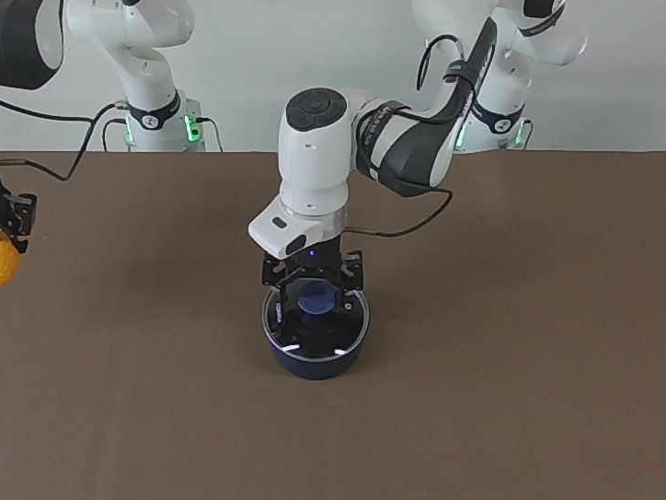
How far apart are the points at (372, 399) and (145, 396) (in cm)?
36.5
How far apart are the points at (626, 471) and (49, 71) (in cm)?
95.6
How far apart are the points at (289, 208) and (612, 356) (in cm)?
63.8
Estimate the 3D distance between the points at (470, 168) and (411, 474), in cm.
67.2
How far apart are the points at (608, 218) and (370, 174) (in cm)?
68.4
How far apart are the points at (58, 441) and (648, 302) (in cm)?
103.0
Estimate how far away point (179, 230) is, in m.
1.112
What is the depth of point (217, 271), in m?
1.055
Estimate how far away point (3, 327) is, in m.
0.977
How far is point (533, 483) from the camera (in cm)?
83.5
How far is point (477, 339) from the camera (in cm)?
97.8
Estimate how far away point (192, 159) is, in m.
1.224
